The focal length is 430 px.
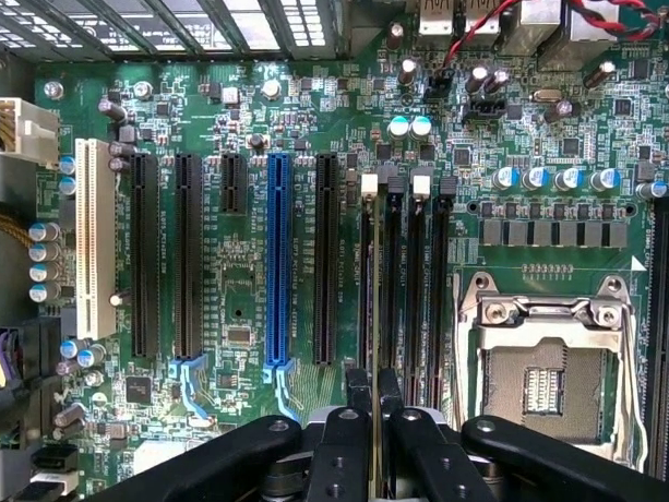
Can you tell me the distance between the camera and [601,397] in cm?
18.1

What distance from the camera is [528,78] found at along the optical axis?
0.18 m

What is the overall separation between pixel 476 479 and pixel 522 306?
0.387ft

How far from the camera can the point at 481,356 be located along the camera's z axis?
18.2 centimetres

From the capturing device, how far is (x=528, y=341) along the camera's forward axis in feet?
0.58

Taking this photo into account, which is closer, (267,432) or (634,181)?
(267,432)

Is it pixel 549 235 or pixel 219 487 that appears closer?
pixel 219 487

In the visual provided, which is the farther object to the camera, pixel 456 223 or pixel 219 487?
pixel 456 223

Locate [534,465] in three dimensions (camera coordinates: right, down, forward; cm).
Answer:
(4.2, 4.5, 8.8)

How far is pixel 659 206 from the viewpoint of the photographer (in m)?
0.18

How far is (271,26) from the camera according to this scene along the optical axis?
6.28 inches

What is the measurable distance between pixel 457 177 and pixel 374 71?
0.06 m

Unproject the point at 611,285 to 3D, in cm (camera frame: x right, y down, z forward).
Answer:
(11.9, 1.5, 18.1)

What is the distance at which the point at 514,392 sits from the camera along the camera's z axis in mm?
183

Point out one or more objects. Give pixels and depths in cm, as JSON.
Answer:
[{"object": "ram", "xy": [373, 342], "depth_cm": 18.4}, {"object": "processor socket", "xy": [545, 374], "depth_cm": 18.2}]

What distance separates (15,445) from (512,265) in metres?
0.22

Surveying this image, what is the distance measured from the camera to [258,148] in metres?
0.19

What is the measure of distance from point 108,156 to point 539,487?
0.638 feet
